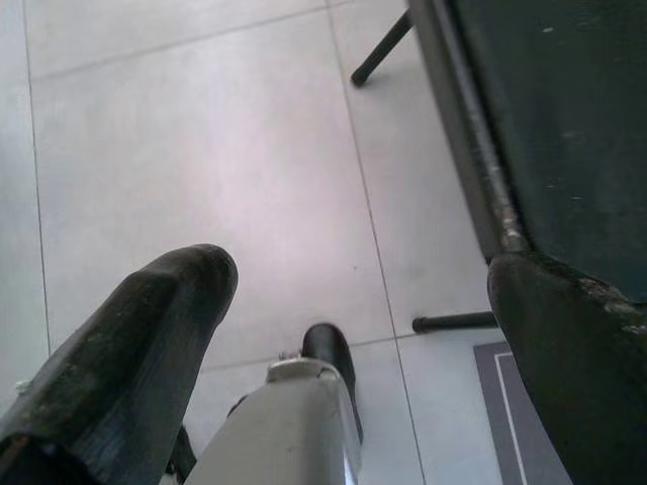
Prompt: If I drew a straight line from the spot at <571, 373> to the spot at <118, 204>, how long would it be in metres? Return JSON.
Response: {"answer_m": 0.735}

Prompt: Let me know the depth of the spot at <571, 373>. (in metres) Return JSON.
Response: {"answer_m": 0.072}

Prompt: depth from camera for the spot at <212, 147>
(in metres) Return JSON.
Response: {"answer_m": 0.681}

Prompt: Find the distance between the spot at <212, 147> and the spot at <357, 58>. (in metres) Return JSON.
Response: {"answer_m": 0.281}

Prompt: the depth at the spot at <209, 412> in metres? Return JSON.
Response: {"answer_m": 0.633}

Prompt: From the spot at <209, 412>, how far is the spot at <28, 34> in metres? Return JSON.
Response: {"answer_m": 0.726}

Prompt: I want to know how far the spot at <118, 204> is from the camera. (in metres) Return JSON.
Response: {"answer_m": 0.690}

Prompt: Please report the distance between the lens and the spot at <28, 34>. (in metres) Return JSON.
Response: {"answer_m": 0.727}

